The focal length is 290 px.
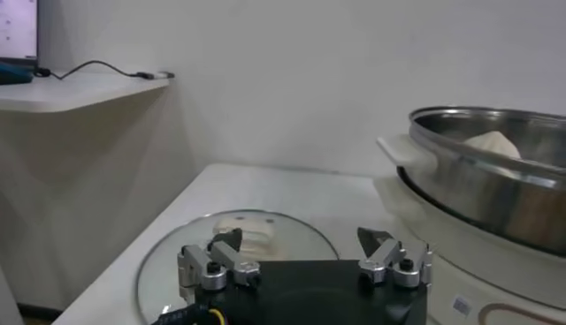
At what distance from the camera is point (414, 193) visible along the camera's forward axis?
0.33 metres

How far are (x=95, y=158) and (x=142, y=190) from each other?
6.08 inches

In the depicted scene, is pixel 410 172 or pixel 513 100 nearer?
pixel 410 172

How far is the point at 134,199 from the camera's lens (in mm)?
840

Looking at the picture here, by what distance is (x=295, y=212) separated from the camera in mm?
559

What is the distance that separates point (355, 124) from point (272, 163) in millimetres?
226

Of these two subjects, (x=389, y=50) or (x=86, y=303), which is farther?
(x=389, y=50)

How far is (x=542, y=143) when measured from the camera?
427mm

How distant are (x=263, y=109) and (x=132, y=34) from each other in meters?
0.35

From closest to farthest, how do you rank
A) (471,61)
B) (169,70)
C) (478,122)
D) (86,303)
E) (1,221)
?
1. (86,303)
2. (478,122)
3. (471,61)
4. (169,70)
5. (1,221)

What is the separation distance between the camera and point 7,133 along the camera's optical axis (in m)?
0.80

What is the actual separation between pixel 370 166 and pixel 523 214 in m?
0.48

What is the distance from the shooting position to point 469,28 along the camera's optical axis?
57.4 cm

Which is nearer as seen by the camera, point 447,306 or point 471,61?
point 447,306

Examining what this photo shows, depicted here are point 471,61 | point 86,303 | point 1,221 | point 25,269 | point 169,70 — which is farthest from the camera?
point 25,269

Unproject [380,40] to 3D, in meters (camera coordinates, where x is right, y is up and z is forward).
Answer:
(0.199, 0.262, 0.605)

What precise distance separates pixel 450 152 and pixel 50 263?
1253 millimetres

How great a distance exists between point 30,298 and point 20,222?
0.36 metres

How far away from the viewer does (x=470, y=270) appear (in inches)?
11.38

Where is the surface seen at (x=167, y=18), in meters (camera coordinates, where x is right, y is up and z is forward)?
(-0.264, 0.327, 0.644)

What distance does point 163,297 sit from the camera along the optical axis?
1.189ft

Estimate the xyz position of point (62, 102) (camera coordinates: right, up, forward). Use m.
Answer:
(-0.317, 0.090, 0.407)

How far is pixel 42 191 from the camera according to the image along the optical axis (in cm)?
87.0
